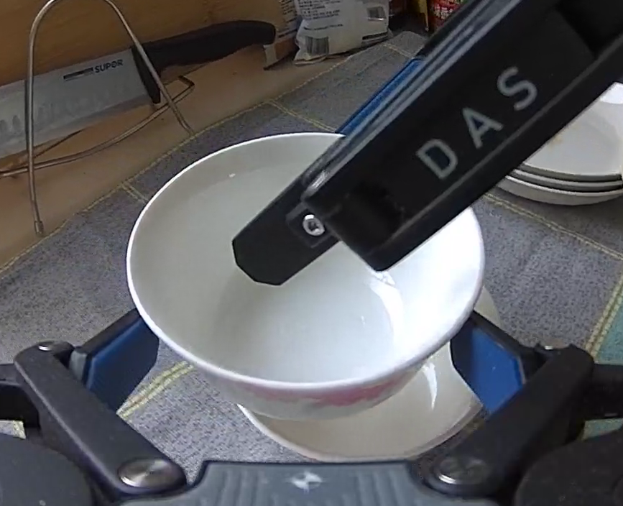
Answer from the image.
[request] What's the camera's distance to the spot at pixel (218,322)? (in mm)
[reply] Depth: 173 mm.
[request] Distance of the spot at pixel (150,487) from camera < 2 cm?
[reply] No.
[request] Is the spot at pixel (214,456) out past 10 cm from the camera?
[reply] Yes.
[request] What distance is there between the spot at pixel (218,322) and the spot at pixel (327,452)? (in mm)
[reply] Close to 84 mm.
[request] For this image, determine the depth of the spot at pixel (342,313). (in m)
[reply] Its depth is about 0.179 m.
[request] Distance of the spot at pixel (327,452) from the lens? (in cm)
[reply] 21.6 cm, roughly.
